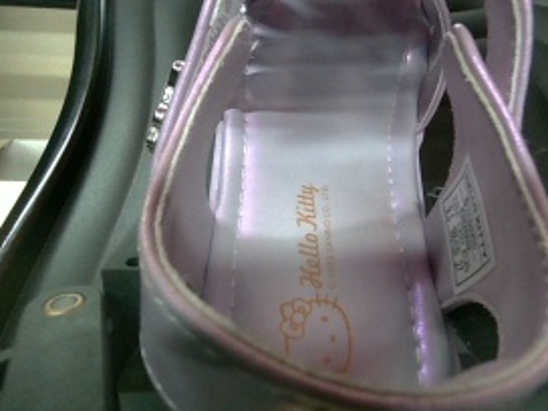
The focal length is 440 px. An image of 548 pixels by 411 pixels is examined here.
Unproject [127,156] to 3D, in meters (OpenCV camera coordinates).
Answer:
(-0.050, -0.017, 0.150)

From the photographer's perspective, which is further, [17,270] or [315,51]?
[315,51]

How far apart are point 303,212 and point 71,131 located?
87mm

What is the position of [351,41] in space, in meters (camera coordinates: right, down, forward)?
(0.026, -0.055, 0.144)

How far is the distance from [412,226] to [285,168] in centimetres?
3.7

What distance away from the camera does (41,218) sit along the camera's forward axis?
0.13m

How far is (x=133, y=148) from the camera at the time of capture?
6.01 inches

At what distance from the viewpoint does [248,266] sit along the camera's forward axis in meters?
0.10

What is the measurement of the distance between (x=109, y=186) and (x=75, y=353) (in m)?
0.09

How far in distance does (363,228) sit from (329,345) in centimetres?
3.2

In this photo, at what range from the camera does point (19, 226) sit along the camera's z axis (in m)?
0.12

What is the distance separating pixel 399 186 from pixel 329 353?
0.174ft

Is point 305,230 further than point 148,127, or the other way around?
point 148,127

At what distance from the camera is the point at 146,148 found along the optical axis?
153 mm

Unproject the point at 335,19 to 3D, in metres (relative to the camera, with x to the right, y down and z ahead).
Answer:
(0.020, -0.062, 0.143)

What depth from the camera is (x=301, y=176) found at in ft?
0.39

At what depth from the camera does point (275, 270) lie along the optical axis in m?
0.10

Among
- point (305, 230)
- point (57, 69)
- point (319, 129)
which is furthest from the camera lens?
point (57, 69)

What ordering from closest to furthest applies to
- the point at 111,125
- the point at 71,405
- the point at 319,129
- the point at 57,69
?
the point at 71,405
the point at 319,129
the point at 111,125
the point at 57,69

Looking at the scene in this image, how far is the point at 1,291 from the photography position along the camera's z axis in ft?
0.38

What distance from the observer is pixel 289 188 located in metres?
0.12

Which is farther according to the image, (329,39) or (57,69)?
(57,69)

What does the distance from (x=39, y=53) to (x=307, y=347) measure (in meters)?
1.30
